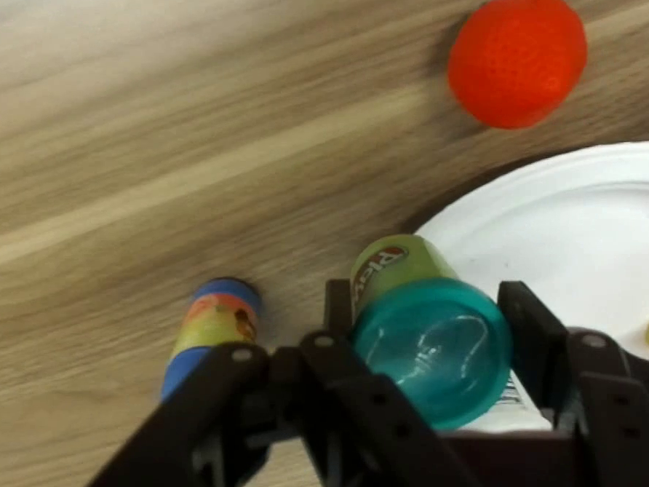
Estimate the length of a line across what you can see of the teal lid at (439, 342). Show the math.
Real size ≈ 4.5 cm
Edges: (387, 292), (497, 397)
Apparent size = √((497 - 387)² + (397 - 292)²) = 152 px
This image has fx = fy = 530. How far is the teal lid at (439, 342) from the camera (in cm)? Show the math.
Depth = focal length · real size / apparent size = 530 · 4.5 / 152 = 15.7 cm
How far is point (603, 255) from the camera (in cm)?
24.9
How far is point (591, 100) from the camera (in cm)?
21.7
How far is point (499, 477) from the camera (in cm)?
8.6
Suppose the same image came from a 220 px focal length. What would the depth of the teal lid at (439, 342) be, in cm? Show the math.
Depth = focal length · real size / apparent size = 220 · 4.5 / 152 = 6.5 cm
